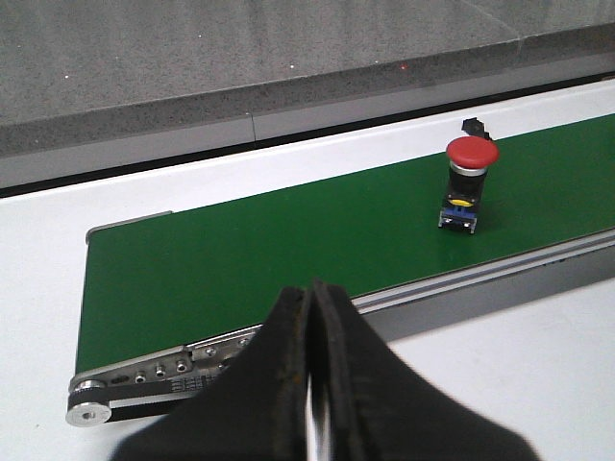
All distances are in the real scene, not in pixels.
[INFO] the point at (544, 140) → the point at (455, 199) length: 18 cm
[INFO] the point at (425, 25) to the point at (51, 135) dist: 52 cm
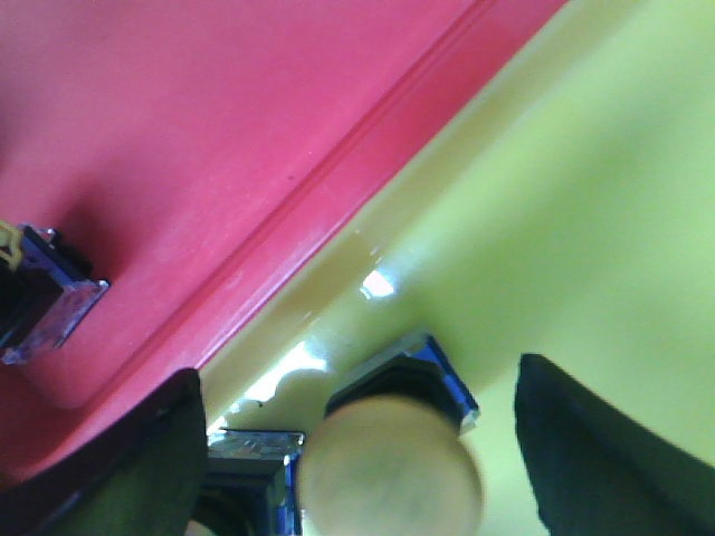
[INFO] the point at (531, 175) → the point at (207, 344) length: 11 cm
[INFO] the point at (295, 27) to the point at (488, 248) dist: 10 cm
